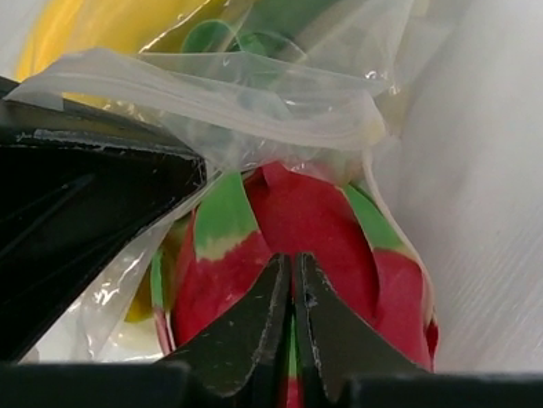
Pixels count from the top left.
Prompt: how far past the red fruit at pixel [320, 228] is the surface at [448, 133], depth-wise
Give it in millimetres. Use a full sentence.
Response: The distance from the camera to the surface at [448, 133] exceeds that to the red fruit at pixel [320, 228] by 67 mm.

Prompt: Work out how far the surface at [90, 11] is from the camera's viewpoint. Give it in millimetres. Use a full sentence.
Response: The camera's distance to the surface at [90, 11] comes out to 217 mm.

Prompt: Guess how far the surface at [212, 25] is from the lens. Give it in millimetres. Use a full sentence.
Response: The estimated depth of the surface at [212, 25] from the camera is 202 mm.

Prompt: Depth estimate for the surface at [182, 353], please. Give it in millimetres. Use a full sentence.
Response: From the viewpoint of this photo, the surface at [182, 353] is 83 mm away.

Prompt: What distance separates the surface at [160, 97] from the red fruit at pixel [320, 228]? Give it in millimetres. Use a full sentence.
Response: The distance separating the surface at [160, 97] and the red fruit at pixel [320, 228] is roughly 63 mm.

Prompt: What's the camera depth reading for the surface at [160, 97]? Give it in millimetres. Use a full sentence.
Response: The distance between the lens and the surface at [160, 97] is 123 mm.

